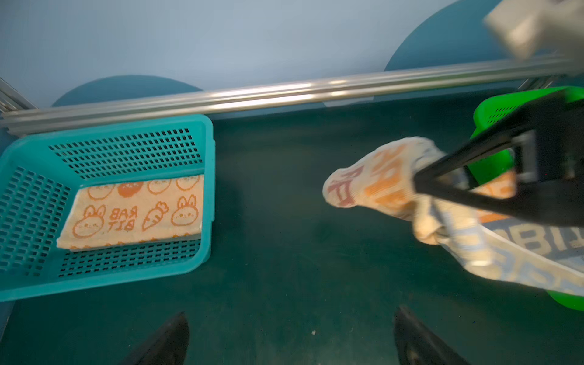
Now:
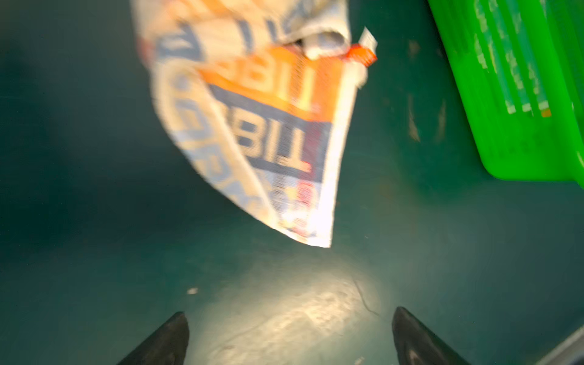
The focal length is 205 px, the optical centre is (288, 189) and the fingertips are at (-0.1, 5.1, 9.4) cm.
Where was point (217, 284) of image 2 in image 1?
[327, 332]
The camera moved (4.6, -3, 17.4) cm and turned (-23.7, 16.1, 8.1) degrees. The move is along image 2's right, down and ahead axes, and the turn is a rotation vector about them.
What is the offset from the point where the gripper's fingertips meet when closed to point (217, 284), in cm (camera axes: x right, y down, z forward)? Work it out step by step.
Match in image 1: (327, 332)
Lens distortion: small
Without the rotation = (327, 332) rotated by (23.7, -16.1, -8.1) degrees = (278, 226)
Parallax in x = 278 - 217 = 61 px
Pixels from centre = 278 - 288 = -10 px
Depth = (focal length * move right - pixels from centre * move ahead) / parallax = (205 * 4.6 - (-10) * 17.4) / 61 = (943 - (-174)) / 61 = 1117 / 61 = 18.3 cm
Right of the camera ≈ -6.5 cm
Down from the camera ≈ 7.9 cm
From the fingertips = (right, down, depth) - fingertips = (-6.5, 7.9, 18.3) - (-0.1, 5.1, 9.4) = (-6.4, 2.8, 8.9) cm
Between the fingers? no
